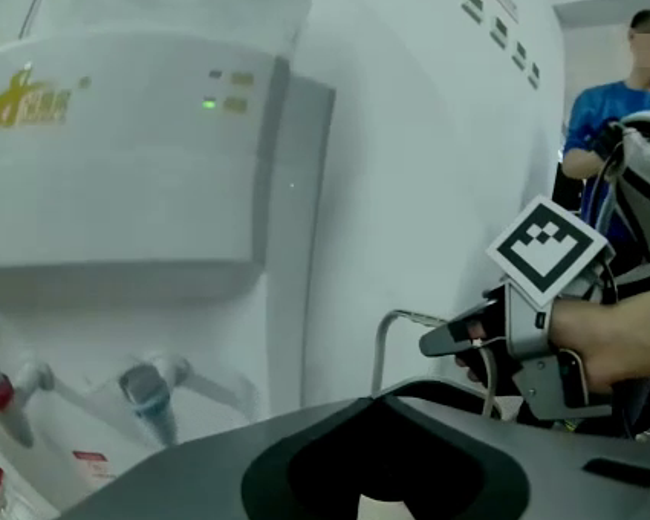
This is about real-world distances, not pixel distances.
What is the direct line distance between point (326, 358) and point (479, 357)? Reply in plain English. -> roughly 0.351 m
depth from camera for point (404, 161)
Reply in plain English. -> The camera is 0.426 m from point (404, 161).
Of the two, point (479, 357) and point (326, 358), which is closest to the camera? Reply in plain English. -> Should be point (479, 357).
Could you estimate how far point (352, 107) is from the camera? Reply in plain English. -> I'd say 0.367 m.
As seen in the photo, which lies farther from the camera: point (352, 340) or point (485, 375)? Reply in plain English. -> My answer is point (352, 340).
